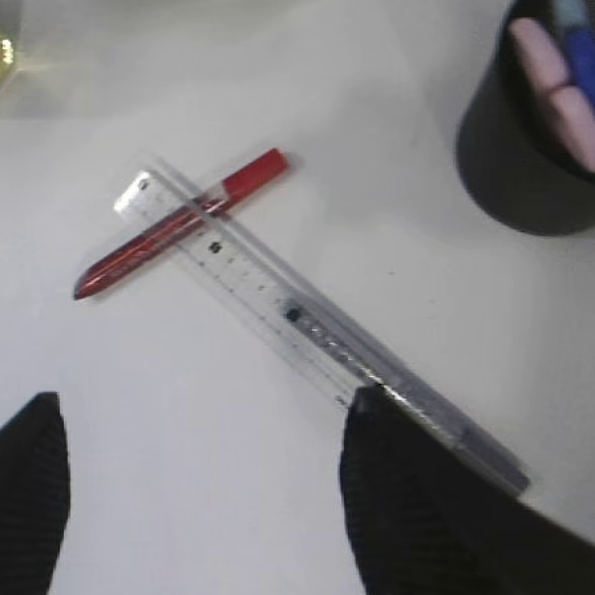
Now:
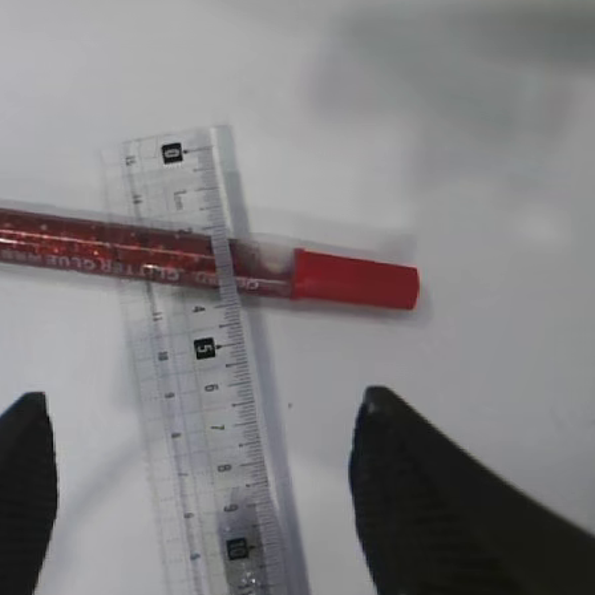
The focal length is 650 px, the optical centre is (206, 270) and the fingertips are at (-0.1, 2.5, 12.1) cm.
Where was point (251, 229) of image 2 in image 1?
[199, 188]
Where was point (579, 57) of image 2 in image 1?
out of view
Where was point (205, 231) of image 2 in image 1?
[181, 203]
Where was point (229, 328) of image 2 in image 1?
[218, 232]
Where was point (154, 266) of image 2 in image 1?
[172, 233]
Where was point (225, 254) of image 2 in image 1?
[194, 206]
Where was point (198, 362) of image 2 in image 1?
[217, 254]
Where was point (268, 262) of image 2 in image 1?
[215, 193]
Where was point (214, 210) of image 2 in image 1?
[176, 192]
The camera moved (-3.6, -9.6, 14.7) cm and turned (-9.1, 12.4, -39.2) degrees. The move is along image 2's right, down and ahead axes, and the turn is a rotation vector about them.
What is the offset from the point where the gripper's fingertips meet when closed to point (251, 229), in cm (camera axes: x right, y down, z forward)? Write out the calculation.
Same point in image 1: (199, 188)
Lens distortion: small
With the camera's turn undone = (199, 188) rotated by (9.1, -12.4, 39.2) degrees = (156, 53)
Disparity in y = 53 - 229 = -176 px
Pixels from centre = 53 - 270 = -217 px
Depth = (focal length · move down - pixels from centre · move ahead) / disparity = (650 · (-9.6) - (-217) · 14.7) / (-176) = (-6240 - (-3189.9)) / (-176) = -3050.1 / (-176) = 17.3 cm
Right of the camera = (x - centre x) · depth / focal length = (251 - 206) · 17.3 / 650 = 1.2 cm
Down from the camera = (y - centre y) · depth / focal length = (229 - 270) · 17.3 / 650 = -1.1 cm
Offset = (right, down, depth) - fingertips = (1.2, -1.1, 17.3) - (-0.1, 2.5, 12.1) = (1.3, -3.6, 5.2) cm
If I closed now, would that point be between the fingertips? no
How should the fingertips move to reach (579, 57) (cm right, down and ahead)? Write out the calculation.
Same point in image 1: out of view, so can't triangulate
Depth ≈ 18.1 cm
Right of the camera = (x - centre x) · depth / focal length = (579 - 206) · 18.1 / 650 = 10.4 cm
Down from the camera = (y - centre y) · depth / focal length = (57 - 270) · 18.1 / 650 = -5.9 cm
Offset = (right, down, depth) - fingertips = (10.4, -5.9, 18.1) - (-0.1, 2.5, 12.1) = (10.5, -8.4, 6.0) cm
If I closed now, would that point be between the fingertips? no
